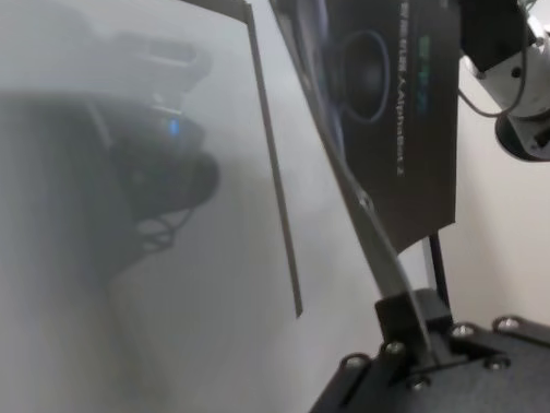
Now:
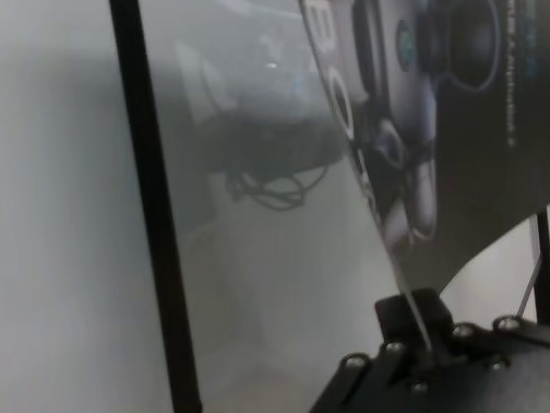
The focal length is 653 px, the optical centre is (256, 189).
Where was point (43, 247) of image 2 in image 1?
out of view
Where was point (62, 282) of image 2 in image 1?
out of view
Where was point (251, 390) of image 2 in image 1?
out of view
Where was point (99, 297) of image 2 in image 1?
out of view
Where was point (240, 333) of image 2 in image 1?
out of view
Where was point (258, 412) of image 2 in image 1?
out of view
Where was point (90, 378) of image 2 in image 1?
out of view
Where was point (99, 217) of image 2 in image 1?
out of view
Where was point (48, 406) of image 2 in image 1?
out of view
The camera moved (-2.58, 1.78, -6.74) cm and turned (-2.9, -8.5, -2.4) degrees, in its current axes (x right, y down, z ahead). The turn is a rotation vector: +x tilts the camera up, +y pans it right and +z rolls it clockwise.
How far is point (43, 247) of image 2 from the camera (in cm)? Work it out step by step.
Match in image 1: out of view, so can't triangulate
Depth by eye ~ 18.5 cm
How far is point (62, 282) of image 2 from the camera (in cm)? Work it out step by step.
Match in image 1: out of view, so can't triangulate
Depth by eye ~ 19.0 cm
